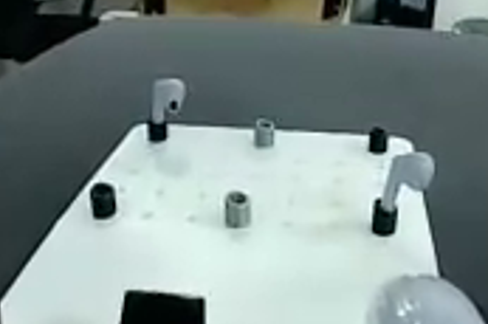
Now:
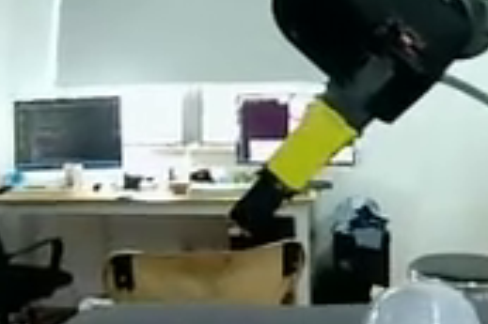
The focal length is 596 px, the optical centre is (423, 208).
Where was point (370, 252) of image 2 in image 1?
[414, 12]
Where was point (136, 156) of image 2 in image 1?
out of view
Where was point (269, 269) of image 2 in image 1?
[308, 9]
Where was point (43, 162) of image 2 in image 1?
out of view
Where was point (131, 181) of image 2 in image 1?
out of view
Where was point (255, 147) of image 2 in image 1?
out of view
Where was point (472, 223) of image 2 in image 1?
out of view
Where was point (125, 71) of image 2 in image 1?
out of view
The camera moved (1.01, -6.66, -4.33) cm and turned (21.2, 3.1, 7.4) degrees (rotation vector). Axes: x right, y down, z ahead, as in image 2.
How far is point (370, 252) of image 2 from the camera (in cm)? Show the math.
In image 1: (414, 12)
Lens distortion: too large to triangulate
Depth ≈ 252.8 cm
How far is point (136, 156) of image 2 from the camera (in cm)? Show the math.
In image 1: out of view, so can't triangulate
Depth ≈ 267.0 cm
